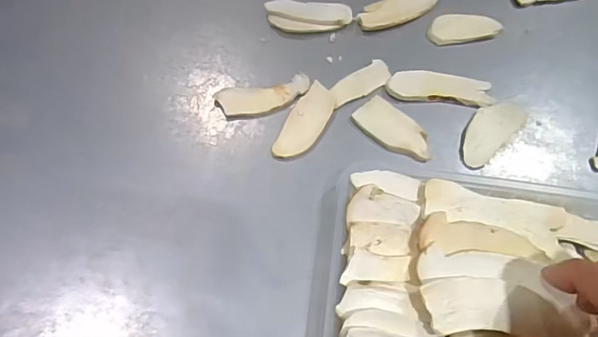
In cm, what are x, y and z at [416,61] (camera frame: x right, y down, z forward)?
(8.6, -7.8, 32.0)

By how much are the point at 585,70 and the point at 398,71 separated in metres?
0.136

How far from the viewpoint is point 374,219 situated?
9.52 inches

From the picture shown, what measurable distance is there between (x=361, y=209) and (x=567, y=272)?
0.100 m

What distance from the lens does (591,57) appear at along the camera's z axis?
31.9 cm

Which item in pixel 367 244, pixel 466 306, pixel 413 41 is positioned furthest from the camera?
pixel 413 41

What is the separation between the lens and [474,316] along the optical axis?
21.6 centimetres

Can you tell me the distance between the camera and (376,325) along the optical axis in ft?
0.707

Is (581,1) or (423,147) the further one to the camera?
(581,1)

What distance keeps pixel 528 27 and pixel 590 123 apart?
8.6 cm

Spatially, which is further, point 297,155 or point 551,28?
point 551,28

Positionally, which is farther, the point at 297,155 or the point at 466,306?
the point at 297,155

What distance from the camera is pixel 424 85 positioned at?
0.991 feet

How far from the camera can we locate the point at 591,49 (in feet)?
1.059

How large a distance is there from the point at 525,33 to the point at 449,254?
0.657 ft

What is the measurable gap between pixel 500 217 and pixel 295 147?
12.8 cm

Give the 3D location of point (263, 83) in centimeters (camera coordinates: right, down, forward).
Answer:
(-2.5, -6.0, 30.9)

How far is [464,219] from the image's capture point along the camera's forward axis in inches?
9.42

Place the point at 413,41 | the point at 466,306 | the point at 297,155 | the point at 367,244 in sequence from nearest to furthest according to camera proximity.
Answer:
the point at 466,306
the point at 367,244
the point at 297,155
the point at 413,41

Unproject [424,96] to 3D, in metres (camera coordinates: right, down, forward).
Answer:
(0.086, -0.050, 0.301)

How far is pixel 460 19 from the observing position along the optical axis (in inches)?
12.84

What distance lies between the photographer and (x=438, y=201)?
0.799 feet

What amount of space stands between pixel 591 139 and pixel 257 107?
0.224 metres
